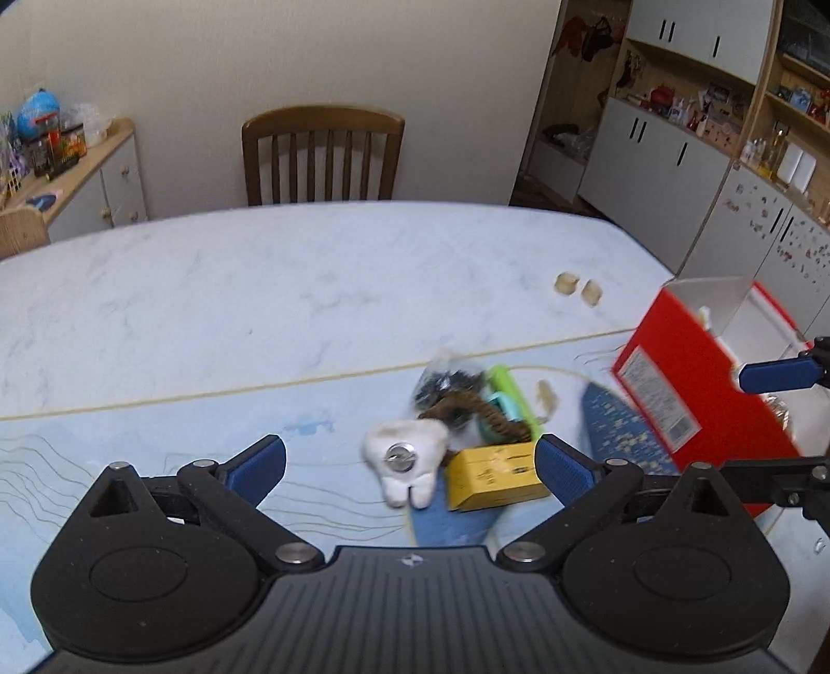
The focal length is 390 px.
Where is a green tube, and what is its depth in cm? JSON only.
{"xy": [499, 377], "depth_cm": 30.6}
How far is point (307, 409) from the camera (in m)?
0.28
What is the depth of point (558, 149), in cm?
251.2
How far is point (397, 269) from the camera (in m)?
0.42
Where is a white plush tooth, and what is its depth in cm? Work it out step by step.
Location: (425, 438)
Edge pixels: (401, 506), (406, 420)
Size in pixels = √((406 - 401)² + (506 - 420)²) = 86 px
Actual size ≈ 5.5 cm
Distance from the camera = focal length · actual size / size in pixels = 390 · 5.5 / 86 = 24.9 cm
